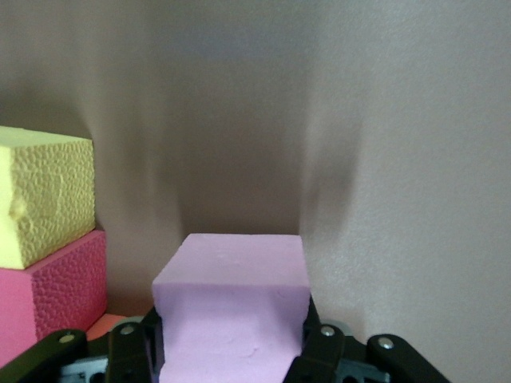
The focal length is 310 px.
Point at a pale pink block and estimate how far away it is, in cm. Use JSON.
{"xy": [231, 293], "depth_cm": 12.0}
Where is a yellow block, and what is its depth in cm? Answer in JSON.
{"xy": [46, 167], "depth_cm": 15.2}
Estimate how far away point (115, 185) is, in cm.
19.0
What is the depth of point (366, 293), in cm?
18.4
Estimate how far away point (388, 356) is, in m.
0.099
